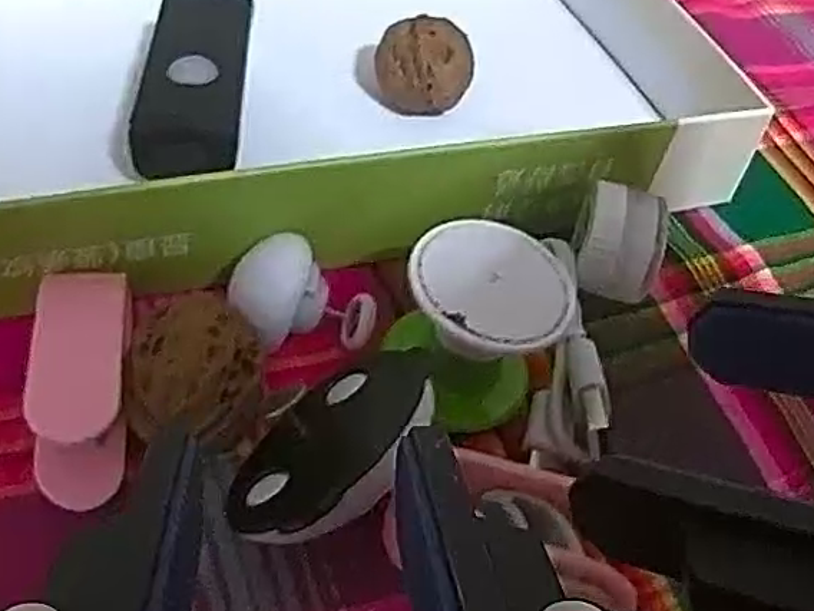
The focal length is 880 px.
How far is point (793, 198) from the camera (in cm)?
24.5
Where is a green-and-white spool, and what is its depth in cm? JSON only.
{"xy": [489, 283], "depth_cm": 16.9}
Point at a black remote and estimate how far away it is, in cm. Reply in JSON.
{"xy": [191, 82], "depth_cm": 22.1}
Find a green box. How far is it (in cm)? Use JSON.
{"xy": [85, 258], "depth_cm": 18.5}
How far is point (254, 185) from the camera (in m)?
0.182
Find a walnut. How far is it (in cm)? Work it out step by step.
Pixel: (424, 68)
Edges: (374, 64), (473, 64)
Size in pixels = 473 - 374 = 99 px
Real size ≈ 2.8 cm
Depth = focal length × real size / size in pixels = 880 × 2.8 / 99 = 24.9 cm
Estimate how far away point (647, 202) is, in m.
0.198
